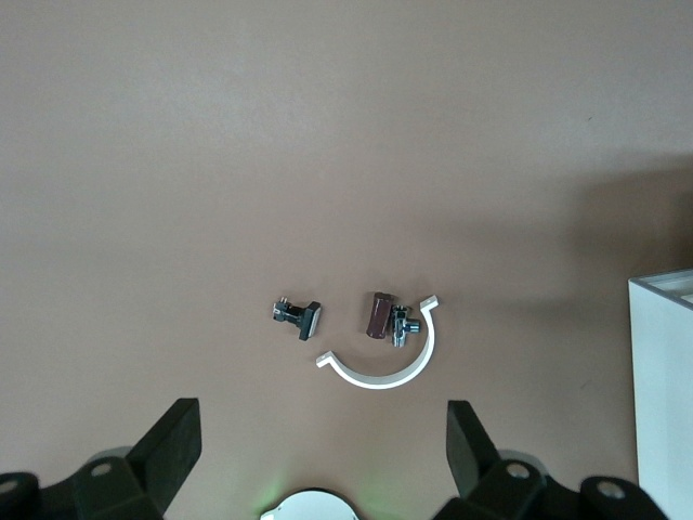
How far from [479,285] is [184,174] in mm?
442

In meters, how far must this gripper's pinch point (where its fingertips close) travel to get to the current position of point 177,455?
0.06

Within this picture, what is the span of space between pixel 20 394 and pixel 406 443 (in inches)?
24.87

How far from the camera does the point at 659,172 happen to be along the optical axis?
550 mm

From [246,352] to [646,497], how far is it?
0.60 m

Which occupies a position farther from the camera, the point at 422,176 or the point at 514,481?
the point at 422,176

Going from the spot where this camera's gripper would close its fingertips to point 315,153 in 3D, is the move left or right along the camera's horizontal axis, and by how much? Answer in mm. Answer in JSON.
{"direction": "left", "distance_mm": 36}

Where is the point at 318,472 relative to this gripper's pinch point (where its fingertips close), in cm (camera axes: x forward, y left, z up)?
(52.3, 4.1, -28.1)

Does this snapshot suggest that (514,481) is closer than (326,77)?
Yes

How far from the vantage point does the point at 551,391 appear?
2.076 feet

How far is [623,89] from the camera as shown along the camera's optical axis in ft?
1.73

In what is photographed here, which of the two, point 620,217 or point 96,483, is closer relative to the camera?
point 96,483

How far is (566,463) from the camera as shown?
661mm

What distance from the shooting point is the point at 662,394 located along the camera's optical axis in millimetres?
547

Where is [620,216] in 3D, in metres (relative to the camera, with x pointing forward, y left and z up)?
(0.566, -0.369, 0.066)

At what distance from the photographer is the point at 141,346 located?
64.7 cm

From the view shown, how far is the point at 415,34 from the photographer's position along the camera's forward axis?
52.3 centimetres

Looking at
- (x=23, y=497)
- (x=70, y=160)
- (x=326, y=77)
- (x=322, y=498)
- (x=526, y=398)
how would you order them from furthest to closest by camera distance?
(x=322, y=498) → (x=526, y=398) → (x=70, y=160) → (x=326, y=77) → (x=23, y=497)

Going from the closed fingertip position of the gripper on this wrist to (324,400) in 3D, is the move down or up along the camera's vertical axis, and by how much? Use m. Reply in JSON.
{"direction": "down", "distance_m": 0.150}

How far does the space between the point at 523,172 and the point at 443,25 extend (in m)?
0.21

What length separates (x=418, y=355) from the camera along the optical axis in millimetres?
629

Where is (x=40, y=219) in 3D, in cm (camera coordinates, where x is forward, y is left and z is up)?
(60.5, 45.0, 6.6)

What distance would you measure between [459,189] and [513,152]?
84mm

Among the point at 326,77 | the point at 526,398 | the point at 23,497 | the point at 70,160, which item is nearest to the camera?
the point at 23,497

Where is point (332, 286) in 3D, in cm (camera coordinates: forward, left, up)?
(61.0, 2.5, -3.2)

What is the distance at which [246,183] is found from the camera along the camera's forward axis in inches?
22.80

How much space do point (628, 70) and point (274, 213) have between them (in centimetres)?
49.1
